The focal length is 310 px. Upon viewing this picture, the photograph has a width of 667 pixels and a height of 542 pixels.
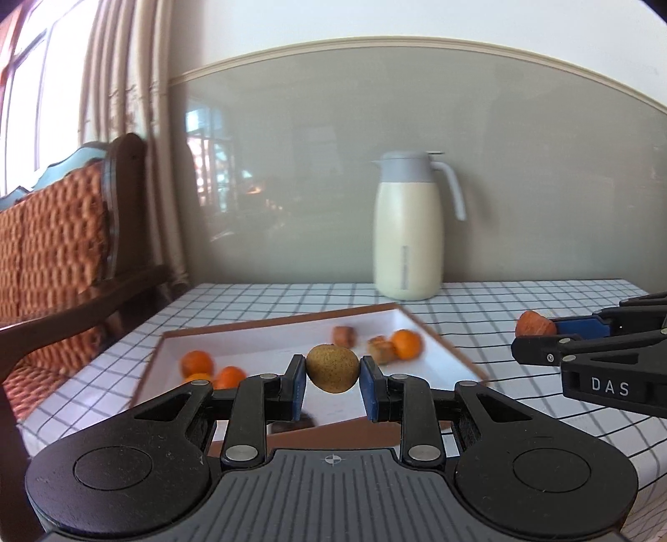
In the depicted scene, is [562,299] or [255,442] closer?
[255,442]

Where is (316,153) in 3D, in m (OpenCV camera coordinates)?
(-0.036, -0.293, 0.638)

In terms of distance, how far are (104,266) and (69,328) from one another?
0.222 m

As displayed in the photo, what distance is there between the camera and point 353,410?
0.297m

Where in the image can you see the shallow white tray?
(267, 348)

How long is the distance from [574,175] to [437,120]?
1.221 feet

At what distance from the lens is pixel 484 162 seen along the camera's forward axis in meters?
0.590

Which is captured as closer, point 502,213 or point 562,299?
point 562,299

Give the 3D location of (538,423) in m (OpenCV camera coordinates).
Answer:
(0.053, 0.035, 0.063)

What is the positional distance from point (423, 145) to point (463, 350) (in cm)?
44.3

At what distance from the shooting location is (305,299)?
1.951 ft

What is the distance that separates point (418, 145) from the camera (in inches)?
23.72

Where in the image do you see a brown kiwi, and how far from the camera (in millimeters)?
(332, 368), 139 millimeters

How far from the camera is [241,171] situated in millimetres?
670

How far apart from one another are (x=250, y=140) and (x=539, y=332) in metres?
0.683

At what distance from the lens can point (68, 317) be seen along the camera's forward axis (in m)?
0.375

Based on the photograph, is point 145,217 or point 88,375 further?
point 145,217

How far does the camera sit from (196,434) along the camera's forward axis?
2.86 inches

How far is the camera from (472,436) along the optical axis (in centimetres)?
7.0
